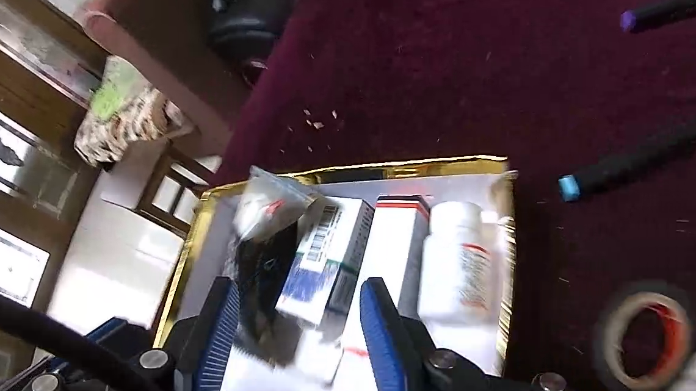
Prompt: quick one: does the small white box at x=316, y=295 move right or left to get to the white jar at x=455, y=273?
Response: right

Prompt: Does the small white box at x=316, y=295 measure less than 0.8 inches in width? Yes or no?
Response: no

